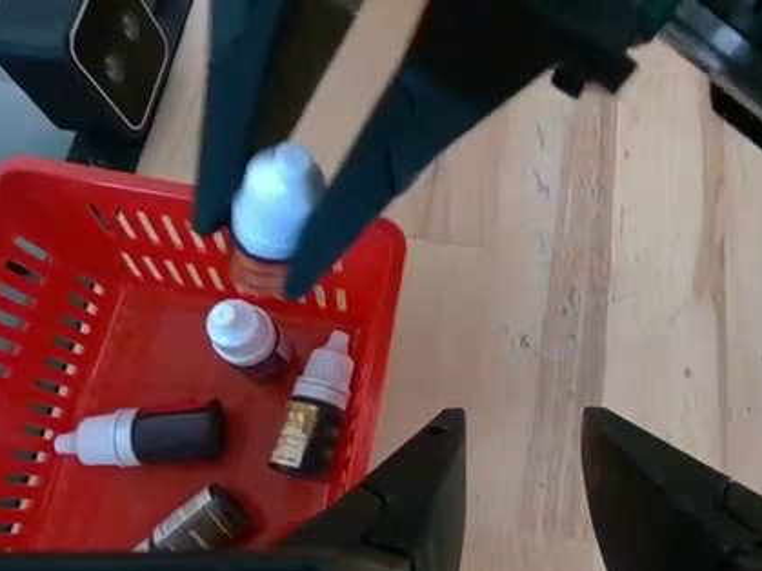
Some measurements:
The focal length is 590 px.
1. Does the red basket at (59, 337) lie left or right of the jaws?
Left
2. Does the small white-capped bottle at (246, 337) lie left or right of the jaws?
Left
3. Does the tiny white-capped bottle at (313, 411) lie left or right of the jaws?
Left
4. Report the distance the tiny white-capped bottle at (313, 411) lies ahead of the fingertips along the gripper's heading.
6.5 cm
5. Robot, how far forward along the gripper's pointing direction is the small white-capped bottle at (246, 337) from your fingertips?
5.9 cm
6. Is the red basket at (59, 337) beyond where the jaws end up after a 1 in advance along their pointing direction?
Yes
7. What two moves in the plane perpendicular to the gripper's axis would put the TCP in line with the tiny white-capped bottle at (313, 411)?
5.8 cm left, 3.1 cm down
